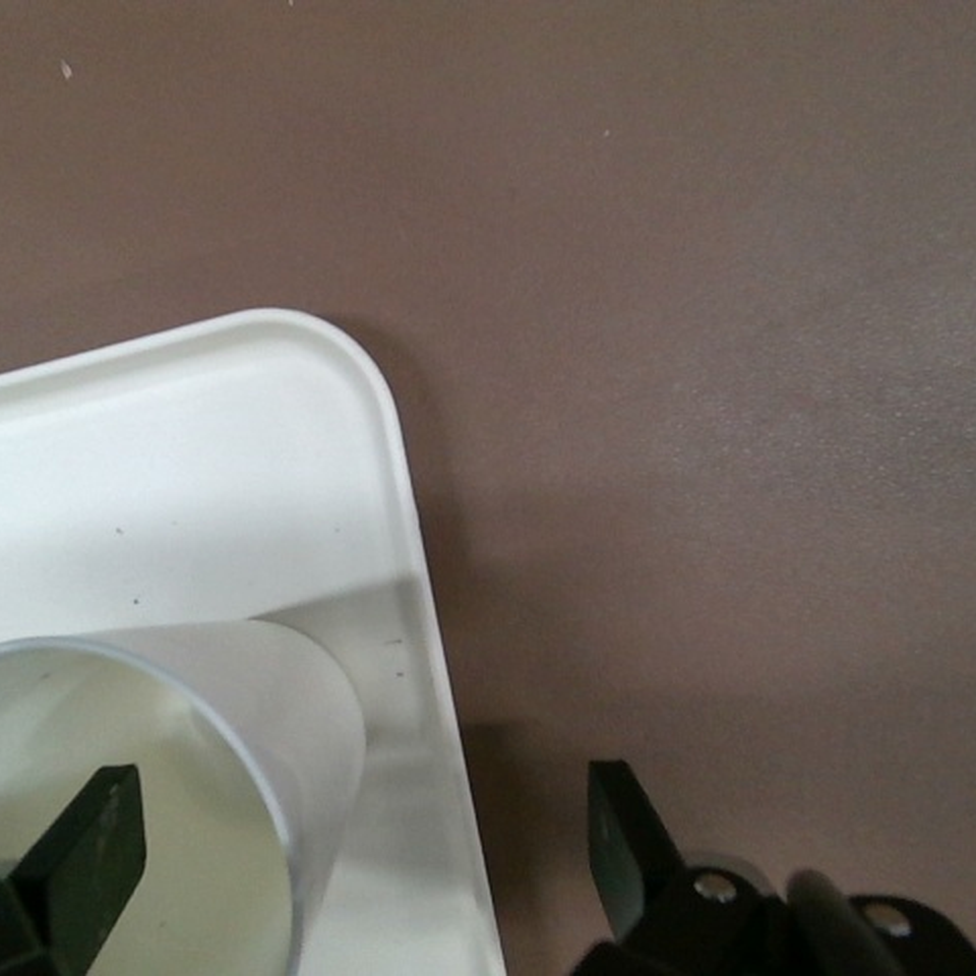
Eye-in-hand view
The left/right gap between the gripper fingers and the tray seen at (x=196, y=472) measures 0.046 metres left.
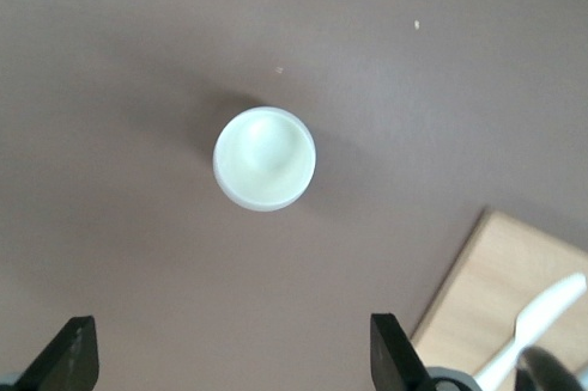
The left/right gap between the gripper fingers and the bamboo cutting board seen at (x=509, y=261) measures 0.238 metres right.
